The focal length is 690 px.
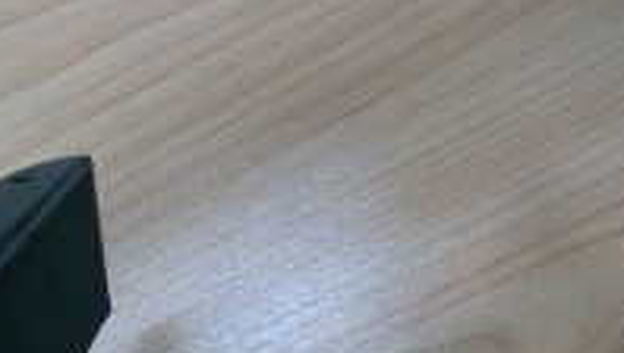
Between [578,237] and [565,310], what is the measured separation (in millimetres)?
16

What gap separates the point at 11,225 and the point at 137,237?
0.051 meters

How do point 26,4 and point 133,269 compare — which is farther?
point 26,4

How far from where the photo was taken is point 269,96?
0.483 feet

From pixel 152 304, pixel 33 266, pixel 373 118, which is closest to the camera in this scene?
pixel 33 266

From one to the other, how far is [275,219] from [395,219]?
0.023 meters

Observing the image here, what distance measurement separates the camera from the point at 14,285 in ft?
0.248

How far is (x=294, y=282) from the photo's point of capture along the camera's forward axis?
0.126 metres

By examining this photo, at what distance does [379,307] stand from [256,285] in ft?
0.075

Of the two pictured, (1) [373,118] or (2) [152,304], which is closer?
(2) [152,304]

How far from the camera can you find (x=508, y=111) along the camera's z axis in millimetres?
146

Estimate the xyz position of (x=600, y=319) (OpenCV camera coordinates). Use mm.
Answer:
(53, 26, 122)

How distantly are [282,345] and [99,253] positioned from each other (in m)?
0.038

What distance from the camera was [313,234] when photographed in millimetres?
130

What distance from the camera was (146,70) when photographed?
5.93 inches

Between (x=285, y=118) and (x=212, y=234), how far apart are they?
0.030 m

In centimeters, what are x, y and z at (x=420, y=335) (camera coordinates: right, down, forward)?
(1.9, 2.8, 12.0)

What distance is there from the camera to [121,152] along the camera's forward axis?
0.458ft

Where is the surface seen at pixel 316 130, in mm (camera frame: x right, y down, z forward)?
(1, -9, 143)

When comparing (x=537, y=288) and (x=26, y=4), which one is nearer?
(x=537, y=288)

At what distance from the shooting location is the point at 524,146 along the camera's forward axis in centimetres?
14.1

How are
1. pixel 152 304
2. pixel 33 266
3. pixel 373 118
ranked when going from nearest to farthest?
1. pixel 33 266
2. pixel 152 304
3. pixel 373 118

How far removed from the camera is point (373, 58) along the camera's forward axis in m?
0.153
